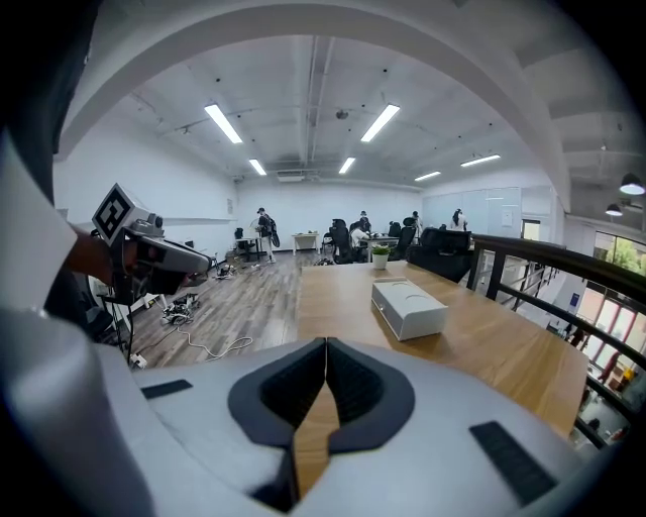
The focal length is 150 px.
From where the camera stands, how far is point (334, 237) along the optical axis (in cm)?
275.7

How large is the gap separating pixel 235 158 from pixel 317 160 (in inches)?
109.62

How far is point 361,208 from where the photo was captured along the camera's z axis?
18.970 feet

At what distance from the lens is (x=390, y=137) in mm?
3424

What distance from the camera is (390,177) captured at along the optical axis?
5530mm

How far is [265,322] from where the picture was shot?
1708 mm

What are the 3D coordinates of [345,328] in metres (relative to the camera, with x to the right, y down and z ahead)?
(0.061, 0.193, 0.420)

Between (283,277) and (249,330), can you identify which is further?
(283,277)

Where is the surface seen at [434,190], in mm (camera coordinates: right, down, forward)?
(4392, -2880, 5008)

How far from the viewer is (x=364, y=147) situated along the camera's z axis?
4.124 meters

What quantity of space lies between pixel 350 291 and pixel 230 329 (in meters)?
1.624

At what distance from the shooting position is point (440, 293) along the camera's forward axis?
1.915 ft

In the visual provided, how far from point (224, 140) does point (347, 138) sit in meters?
3.344

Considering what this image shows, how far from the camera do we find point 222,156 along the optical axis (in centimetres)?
344.6

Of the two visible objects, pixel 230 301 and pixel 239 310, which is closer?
pixel 239 310

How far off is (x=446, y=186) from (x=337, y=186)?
417.2 centimetres

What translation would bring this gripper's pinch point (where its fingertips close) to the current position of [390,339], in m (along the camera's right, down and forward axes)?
(0.181, 0.154, 0.256)

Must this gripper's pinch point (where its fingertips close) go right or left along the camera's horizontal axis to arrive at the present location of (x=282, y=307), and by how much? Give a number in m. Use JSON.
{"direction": "left", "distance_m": 0.597}

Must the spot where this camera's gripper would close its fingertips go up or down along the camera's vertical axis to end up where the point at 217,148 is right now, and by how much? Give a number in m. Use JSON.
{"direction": "up", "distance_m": 3.111}

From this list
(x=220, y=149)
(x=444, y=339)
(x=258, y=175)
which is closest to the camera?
(x=444, y=339)

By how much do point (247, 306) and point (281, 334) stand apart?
0.876 metres

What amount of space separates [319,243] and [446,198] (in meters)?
5.120

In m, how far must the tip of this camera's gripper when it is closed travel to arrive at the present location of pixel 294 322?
1.792

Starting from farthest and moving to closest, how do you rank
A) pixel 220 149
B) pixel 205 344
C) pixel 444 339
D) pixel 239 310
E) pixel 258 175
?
pixel 258 175 → pixel 220 149 → pixel 239 310 → pixel 205 344 → pixel 444 339

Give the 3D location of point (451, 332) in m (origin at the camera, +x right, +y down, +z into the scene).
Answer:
(0.370, 0.206, 0.345)

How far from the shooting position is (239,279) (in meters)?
3.198

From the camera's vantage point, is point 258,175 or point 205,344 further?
point 258,175
